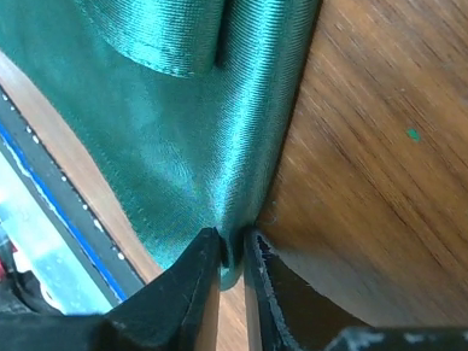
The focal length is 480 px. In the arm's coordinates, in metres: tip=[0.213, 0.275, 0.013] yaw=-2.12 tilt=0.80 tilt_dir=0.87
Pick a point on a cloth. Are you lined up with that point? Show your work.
Cloth: pixel (154, 4)
Where the gripper would land if lowered straight down: (230, 237)
Error right in the picture ≈ -0.010 m
Error up in the picture ≈ 0.075 m
Picture right, in the arm's axes = (cos(yaw), sin(yaw)) = (cos(-2.12), sin(-2.12)) = (-0.522, -0.853)
Picture up, in the arm's axes = (-sin(yaw), cos(yaw)) = (0.853, -0.522)
Move = error right · picture right + error up · picture up = -0.010 · (-0.522, -0.853) + 0.075 · (0.853, -0.522) = (0.069, -0.031) m
Goal = tip + move = (0.213, 0.275) + (0.069, -0.031) = (0.282, 0.244) m
Distance to move = √(0.069² + (-0.031)²) = 0.076 m
Lined up (within 0.02 m)? 0.076 ≥ 0.02, so no
